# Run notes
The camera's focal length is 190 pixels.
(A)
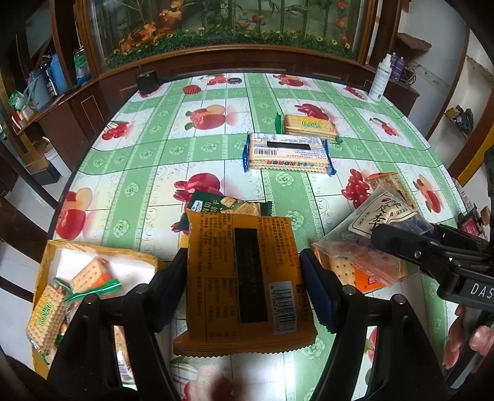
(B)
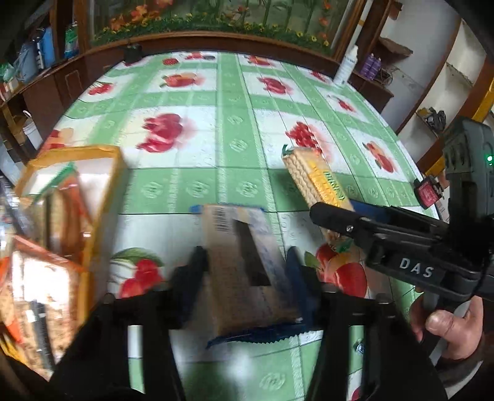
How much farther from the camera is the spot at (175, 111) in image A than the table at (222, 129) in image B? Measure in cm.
8.0 centimeters

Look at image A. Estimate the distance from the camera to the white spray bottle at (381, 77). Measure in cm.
35.3 centimeters

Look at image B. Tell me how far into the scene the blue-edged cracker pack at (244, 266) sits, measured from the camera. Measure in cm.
11.7 centimeters

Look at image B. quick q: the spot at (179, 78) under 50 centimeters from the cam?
yes

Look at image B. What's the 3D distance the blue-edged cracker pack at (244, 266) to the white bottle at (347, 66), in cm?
67.1 centimeters

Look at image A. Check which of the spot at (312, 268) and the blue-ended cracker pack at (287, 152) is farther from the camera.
the blue-ended cracker pack at (287, 152)

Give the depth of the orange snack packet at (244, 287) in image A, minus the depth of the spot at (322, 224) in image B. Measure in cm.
-4.3 centimeters

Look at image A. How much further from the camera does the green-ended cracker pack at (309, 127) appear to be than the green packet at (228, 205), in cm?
6.8 centimeters

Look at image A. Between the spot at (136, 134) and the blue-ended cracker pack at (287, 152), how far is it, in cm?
26.2 centimeters

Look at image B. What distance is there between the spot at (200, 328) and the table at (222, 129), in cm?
23.1 centimeters

